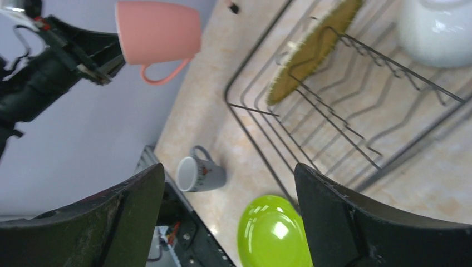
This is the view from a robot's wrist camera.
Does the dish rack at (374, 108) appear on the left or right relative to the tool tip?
right
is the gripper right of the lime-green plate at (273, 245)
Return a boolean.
false
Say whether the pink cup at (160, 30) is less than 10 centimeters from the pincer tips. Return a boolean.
false
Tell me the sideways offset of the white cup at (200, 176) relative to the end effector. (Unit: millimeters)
left by 63
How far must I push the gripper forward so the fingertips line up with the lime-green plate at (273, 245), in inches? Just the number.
1.4
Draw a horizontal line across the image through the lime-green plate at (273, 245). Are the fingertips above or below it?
above
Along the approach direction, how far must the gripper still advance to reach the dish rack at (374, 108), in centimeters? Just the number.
16.4
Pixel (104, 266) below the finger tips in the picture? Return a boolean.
true
